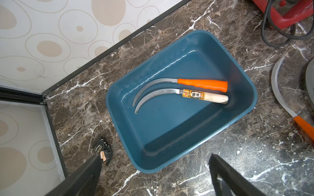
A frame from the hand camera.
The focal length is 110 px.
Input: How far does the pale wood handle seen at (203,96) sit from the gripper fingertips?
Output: 26.9 centimeters.
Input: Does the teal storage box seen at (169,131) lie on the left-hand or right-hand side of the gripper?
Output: Right.
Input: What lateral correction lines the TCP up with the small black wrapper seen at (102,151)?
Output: Left by 16.3 centimeters.
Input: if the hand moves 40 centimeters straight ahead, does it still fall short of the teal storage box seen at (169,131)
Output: No.
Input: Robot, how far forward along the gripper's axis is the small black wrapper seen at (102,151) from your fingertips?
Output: 16.9 centimeters.
